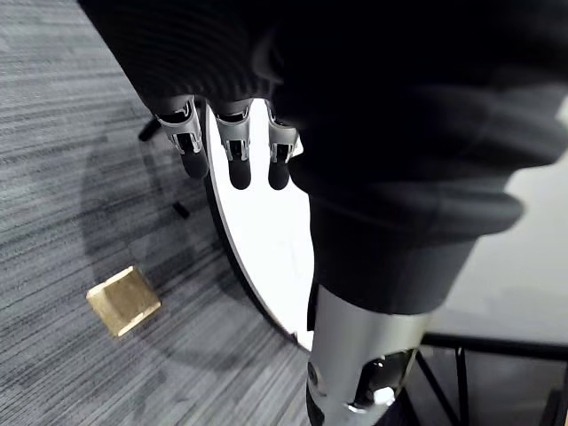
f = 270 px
Q: From the camera's point of view, which is nearer: point column 264, row 385 or point column 37, row 257?
A: That would be point column 37, row 257.
Q: how far past point column 246, row 150 is point column 13, row 359, depth-wise
A: Point column 13, row 359 is 11.6 inches farther back.
Q: What's the distance to point column 515, row 90 from the camera position?
A: The depth is 1.8 inches.
